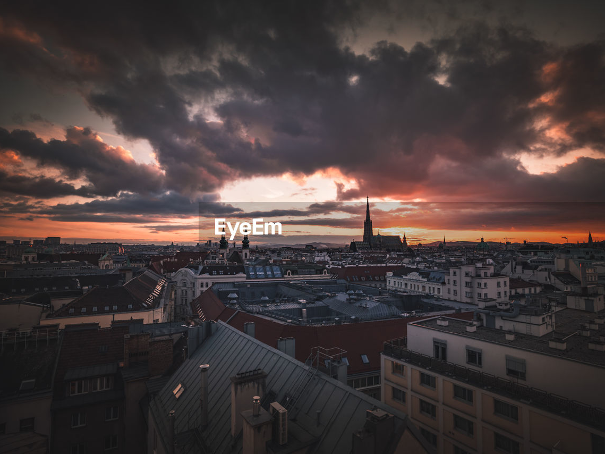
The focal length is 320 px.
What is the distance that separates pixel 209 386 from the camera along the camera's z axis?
1756 cm

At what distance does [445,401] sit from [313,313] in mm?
28096

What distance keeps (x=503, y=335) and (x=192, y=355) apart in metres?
22.0

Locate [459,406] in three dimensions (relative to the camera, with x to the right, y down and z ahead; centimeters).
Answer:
(966, 1117, 1989)

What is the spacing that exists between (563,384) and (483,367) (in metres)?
4.55

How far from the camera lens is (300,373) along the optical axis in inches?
573

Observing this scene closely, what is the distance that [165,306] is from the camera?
65.9 metres

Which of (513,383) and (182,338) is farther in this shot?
(182,338)

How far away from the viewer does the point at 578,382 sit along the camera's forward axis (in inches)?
657

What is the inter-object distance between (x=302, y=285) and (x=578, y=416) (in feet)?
188

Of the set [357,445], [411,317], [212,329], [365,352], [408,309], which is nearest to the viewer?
[357,445]

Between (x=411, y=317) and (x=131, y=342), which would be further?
(x=411, y=317)

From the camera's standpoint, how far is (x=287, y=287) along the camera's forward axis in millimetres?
68497

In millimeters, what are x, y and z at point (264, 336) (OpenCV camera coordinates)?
(-4371, 12635, 36648)

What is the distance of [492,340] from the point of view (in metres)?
21.4

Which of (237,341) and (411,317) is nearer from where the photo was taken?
(237,341)

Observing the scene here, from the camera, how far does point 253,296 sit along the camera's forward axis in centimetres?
6795

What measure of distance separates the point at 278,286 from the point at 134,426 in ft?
168

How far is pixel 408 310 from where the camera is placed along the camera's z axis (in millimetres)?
52244

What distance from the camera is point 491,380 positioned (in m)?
19.2

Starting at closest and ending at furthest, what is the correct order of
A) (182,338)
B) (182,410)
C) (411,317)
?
(182,410) < (182,338) < (411,317)

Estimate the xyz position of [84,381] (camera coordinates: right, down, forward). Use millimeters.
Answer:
(-15219, 10859, 22369)

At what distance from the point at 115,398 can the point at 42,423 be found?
420 cm
